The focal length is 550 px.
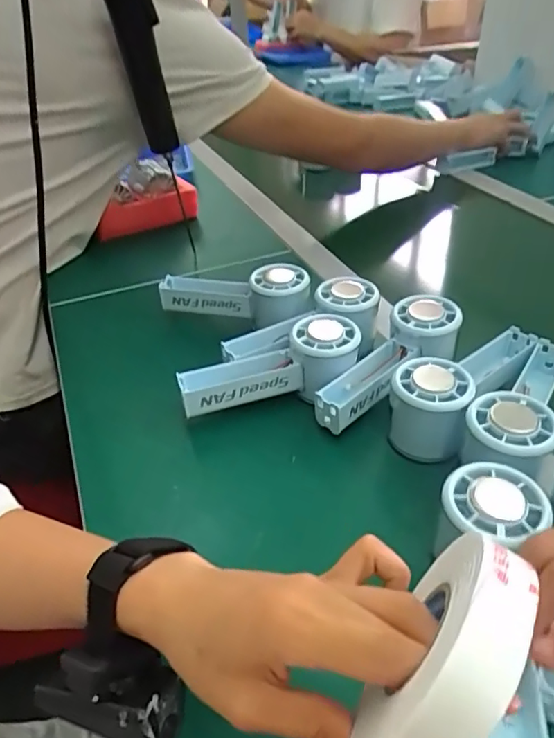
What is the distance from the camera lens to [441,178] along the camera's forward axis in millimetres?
924

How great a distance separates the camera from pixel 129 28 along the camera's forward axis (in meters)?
0.529

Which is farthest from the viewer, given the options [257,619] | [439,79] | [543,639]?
[439,79]

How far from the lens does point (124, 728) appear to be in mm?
239

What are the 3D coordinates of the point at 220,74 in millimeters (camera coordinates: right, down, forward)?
(-61, -317, 589)

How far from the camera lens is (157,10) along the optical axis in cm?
54.6

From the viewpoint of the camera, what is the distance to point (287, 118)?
2.359 ft

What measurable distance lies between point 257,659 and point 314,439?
236mm

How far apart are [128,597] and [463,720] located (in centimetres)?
15.7

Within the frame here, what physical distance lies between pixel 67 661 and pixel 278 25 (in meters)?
2.065

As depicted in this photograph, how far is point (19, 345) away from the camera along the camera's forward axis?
2.135ft

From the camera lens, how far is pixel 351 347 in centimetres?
43.3

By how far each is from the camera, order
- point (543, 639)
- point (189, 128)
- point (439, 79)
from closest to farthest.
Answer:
point (543, 639)
point (189, 128)
point (439, 79)

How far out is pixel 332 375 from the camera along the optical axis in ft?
1.444

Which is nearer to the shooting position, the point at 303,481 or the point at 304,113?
the point at 303,481

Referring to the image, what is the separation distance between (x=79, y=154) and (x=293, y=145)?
0.930 ft

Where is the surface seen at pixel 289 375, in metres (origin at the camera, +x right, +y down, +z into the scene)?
(0.010, 0.005, 0.446)

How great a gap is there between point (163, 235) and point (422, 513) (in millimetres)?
500

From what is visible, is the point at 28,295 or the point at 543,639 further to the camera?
the point at 28,295

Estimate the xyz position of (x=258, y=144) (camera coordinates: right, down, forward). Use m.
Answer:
(-0.026, -0.317, 0.772)

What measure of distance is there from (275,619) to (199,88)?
22.32 inches

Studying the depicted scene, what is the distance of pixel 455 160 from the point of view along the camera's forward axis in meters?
0.906

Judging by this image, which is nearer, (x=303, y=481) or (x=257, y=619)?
(x=257, y=619)
